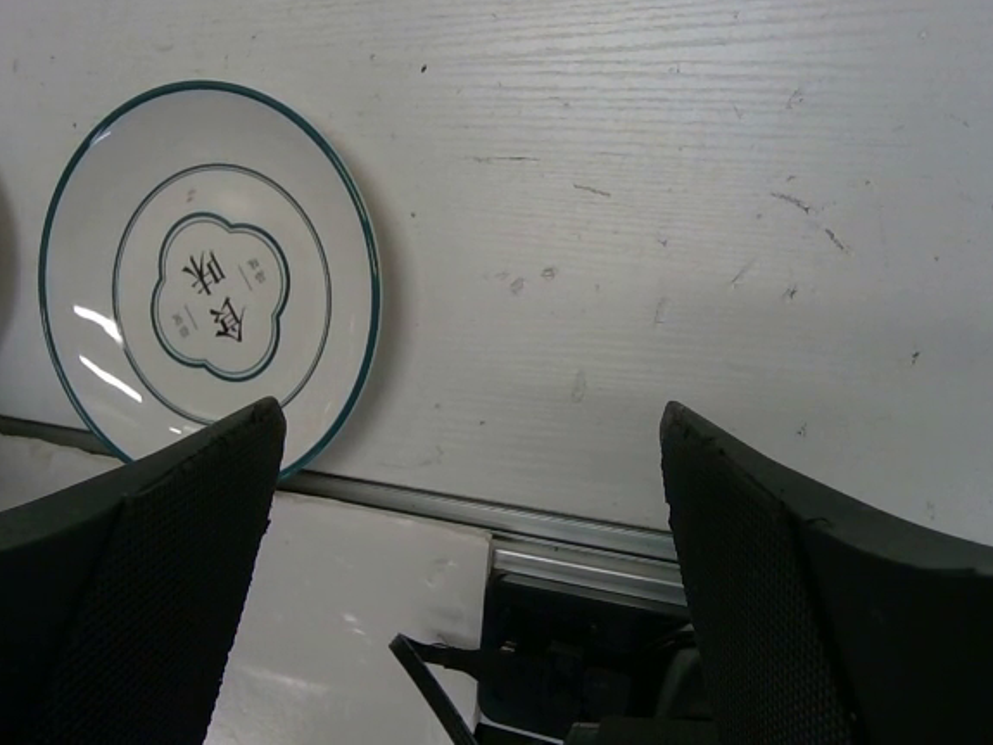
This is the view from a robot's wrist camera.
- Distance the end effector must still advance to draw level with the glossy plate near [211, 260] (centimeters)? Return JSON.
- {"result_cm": 16.5}
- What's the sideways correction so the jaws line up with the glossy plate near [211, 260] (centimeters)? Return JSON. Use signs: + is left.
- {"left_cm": 14.0}
